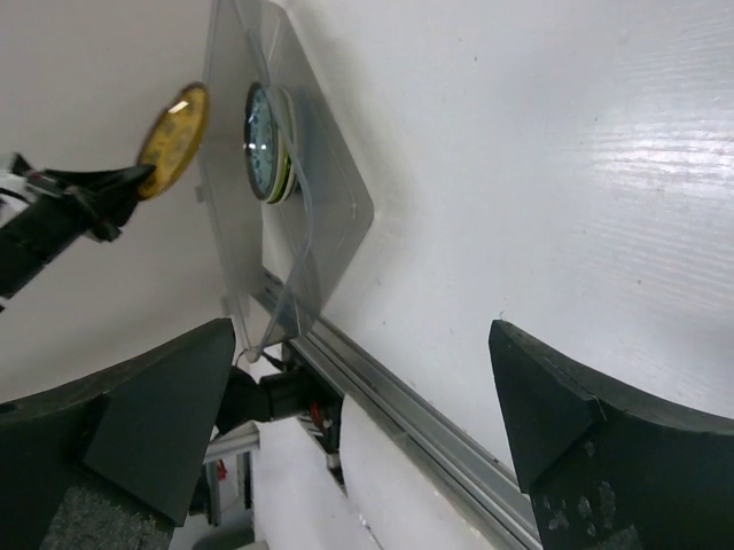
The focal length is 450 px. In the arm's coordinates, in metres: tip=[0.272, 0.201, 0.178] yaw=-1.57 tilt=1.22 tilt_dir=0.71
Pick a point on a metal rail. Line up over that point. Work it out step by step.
Metal rail: pixel (473, 478)
Spot straight below the gripper: (641, 297)
Offset right in the image ≈ -0.133 m
Offset up in the image ≈ -0.163 m
Image right, in the arm's axes = (cos(yaw), sin(yaw)) = (cos(-1.57), sin(-1.57)) = (0.001, -1.000)
Image up, in the arm's axes = (-sin(yaw), cos(yaw)) = (1.000, 0.001)
Move = offset right × image right + offset up × image up = -0.133 × (0.001, -1.000) + (-0.163) × (1.000, 0.001) = (-0.163, 0.133) m
Target = tip + move = (0.272, 0.201) + (-0.163, 0.133) = (0.109, 0.334) m
Length of the move = √((-0.163)² + 0.133²) = 0.210 m
Lined up before moving (within 0.02 m)? 0.210 ≥ 0.02, so no
